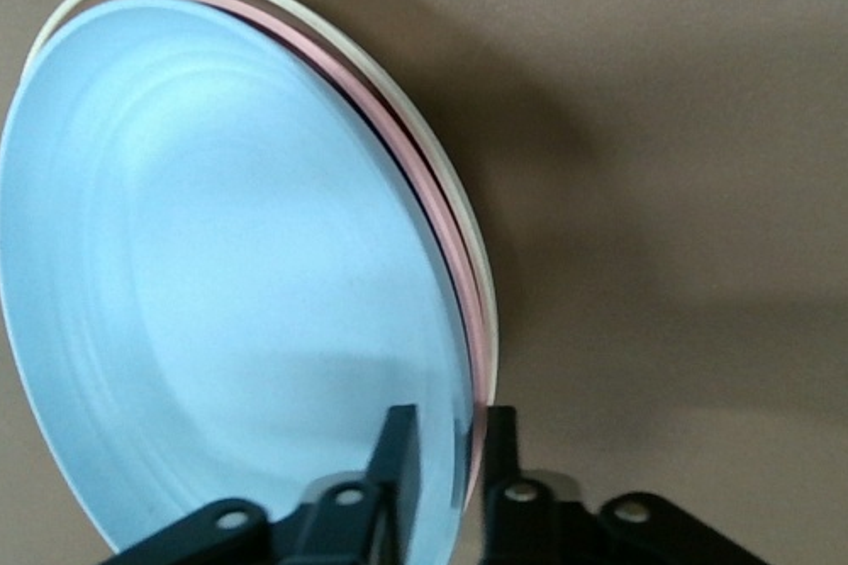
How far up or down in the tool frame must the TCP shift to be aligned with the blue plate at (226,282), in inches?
1.1 inches up.

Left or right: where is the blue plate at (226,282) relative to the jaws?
Left.

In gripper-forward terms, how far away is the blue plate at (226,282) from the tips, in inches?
Around 2.1 inches.

